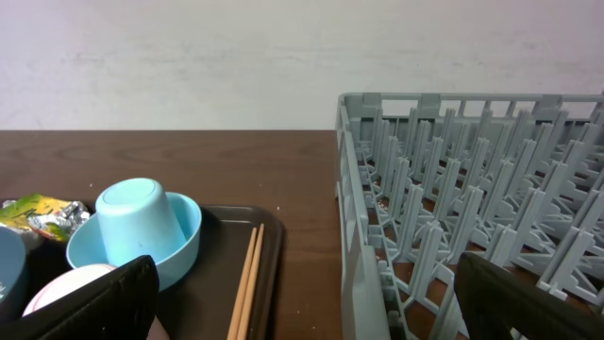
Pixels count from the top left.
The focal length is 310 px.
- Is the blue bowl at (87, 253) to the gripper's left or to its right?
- Left
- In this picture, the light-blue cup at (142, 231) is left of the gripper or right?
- Left
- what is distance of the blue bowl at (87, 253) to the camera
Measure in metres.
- 0.283 m
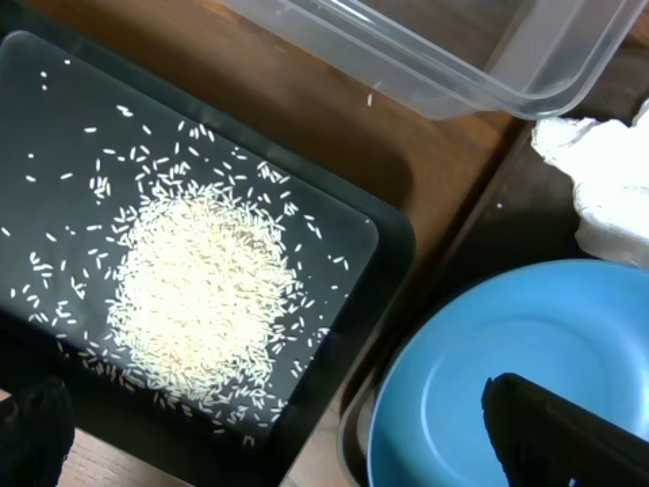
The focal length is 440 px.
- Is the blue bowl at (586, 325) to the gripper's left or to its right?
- Right
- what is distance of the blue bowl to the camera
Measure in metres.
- 0.258 m
